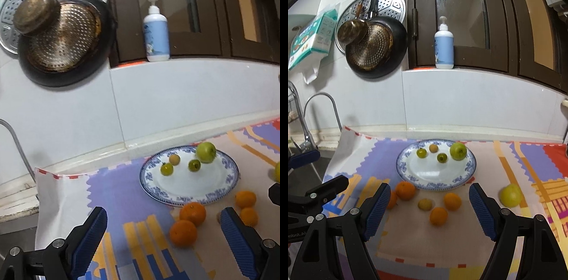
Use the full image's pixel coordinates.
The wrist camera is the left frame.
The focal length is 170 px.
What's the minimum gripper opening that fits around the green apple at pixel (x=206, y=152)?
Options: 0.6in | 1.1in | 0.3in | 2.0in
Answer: 2.0in
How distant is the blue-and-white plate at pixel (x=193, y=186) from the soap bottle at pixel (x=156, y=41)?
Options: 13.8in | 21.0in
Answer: 13.8in
